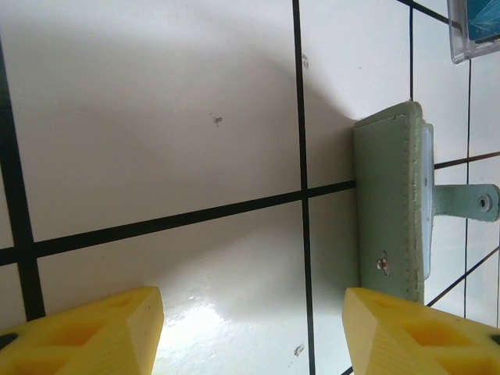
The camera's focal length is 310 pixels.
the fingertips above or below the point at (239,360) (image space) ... above
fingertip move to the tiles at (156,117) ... 1.1 inches left; 2.0 inches up; 0.9 inches forward
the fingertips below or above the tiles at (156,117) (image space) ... below
